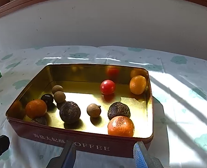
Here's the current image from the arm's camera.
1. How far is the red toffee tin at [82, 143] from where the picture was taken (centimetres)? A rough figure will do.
18 centimetres.
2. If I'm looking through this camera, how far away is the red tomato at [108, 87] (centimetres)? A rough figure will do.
29 centimetres.
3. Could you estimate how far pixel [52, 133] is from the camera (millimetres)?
181 millimetres.
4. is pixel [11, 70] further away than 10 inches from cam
Yes.
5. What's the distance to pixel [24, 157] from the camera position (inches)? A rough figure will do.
7 inches.
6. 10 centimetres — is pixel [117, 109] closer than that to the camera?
No.
